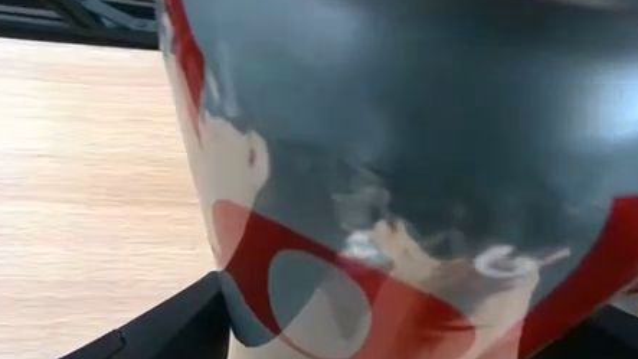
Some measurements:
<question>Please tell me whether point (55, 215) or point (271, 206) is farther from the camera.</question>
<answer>point (55, 215)</answer>
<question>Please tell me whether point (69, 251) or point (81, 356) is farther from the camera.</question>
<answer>point (69, 251)</answer>
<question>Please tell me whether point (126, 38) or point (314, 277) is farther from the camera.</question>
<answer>point (126, 38)</answer>
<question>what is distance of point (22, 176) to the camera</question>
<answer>6 inches</answer>
